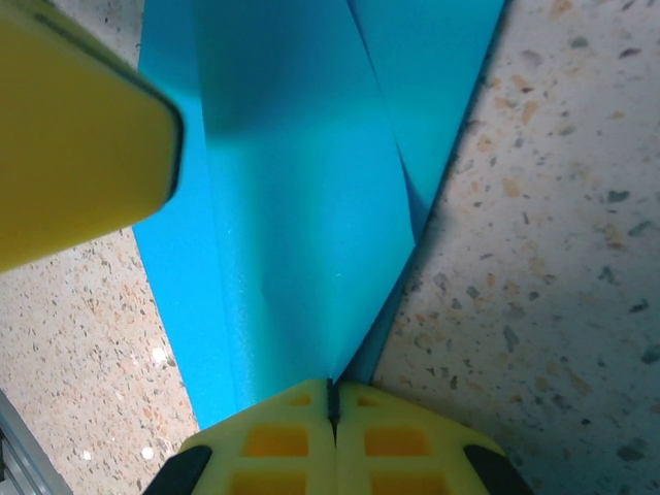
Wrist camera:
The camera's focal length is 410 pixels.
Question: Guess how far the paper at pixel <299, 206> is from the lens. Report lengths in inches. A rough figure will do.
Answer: Roughly 3 in from the viewpoint.

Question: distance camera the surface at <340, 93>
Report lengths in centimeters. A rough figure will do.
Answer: The camera is 8 cm from the surface at <340, 93>.

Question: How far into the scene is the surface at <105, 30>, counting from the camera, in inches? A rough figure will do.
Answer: 5 in.

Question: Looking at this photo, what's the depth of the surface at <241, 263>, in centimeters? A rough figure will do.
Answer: Close to 10 cm.

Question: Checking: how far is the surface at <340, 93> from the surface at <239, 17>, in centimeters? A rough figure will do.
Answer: Roughly 3 cm in a straight line.

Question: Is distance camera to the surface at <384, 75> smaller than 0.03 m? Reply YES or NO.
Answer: NO.

